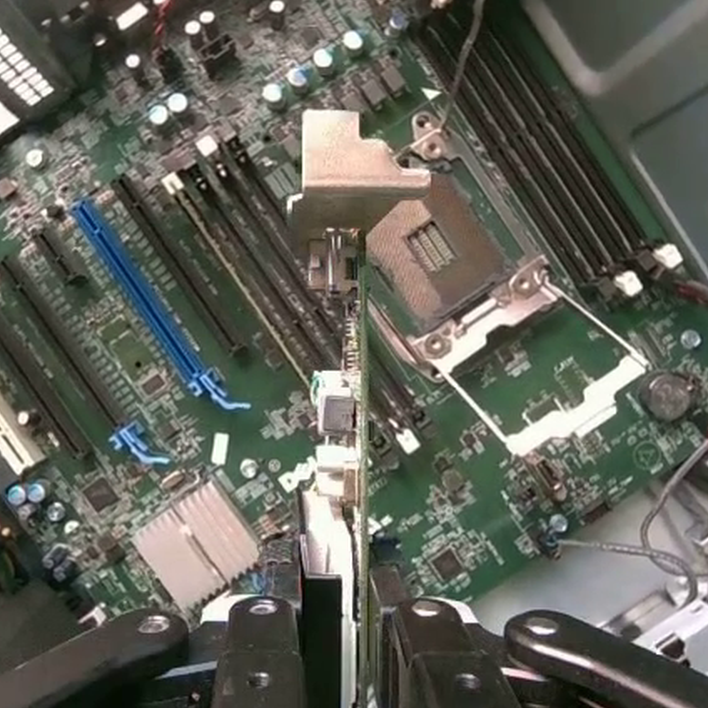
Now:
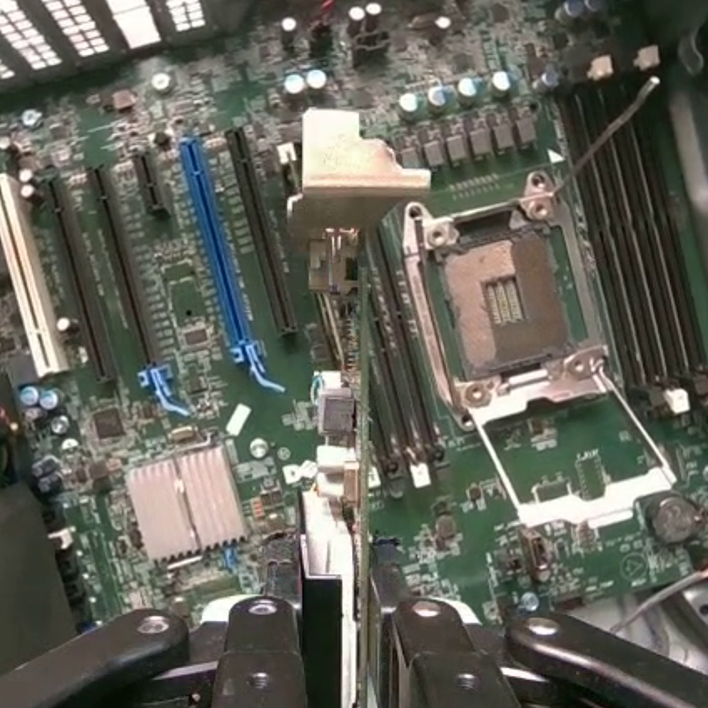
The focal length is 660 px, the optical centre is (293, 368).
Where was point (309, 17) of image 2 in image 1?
[150, 47]
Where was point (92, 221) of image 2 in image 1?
[17, 311]
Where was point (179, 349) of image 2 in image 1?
[141, 402]
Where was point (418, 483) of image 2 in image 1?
[408, 449]
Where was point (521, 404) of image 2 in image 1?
[481, 339]
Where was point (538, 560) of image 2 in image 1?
[550, 481]
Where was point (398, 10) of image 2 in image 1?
[232, 10]
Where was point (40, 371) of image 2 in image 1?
[17, 469]
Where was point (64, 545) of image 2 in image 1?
[99, 623]
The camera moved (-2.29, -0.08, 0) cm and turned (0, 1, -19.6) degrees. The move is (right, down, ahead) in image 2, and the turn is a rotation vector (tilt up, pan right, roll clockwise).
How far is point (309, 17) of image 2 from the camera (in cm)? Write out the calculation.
Match in image 1: (150, 47)
Lens distortion: small
Corrected for the turn = (150, 47) rotated by (0, -1, 19.6) degrees = (255, 15)
Disparity in x = 255 - 309 = -54 px
Pixels from centre = 255 - 293 = -38 px
Depth = (focal length · move right - pixels from centre · move ahead) / disparity = (660 · (-2.29) - (-38) · 0) / (-54) = (-1511.4 - 0) / (-54) = -1511.4 / (-54) = 28.0 cm
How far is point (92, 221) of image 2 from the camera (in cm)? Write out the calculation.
Match in image 1: (17, 311)
Lens distortion: small
Corrected for the turn = (17, 311) rotated by (0, -1, 19.6) degrees = (39, 219)
Disparity in x = 39 - 92 = -53 px
Pixels from centre = 39 - 293 = -254 px
Depth = (focal length · move right - pixels from centre · move ahead) / disparity = (660 · (-2.29) - (-254) · 0) / (-53) = (-1511.4 - 0) / (-53) = -1511.4 / (-53) = 28.5 cm
